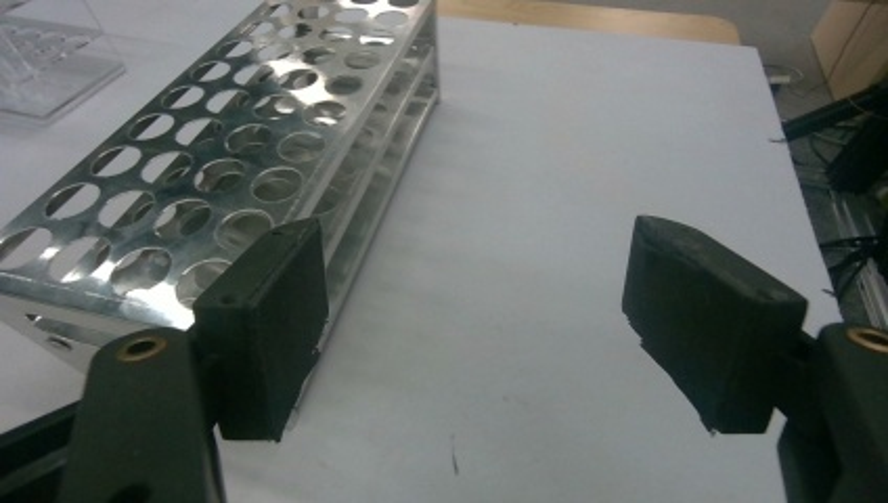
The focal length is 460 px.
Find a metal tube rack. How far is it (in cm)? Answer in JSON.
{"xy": [269, 141], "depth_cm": 18.7}
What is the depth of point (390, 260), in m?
0.238
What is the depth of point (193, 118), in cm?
19.7
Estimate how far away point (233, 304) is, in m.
0.069
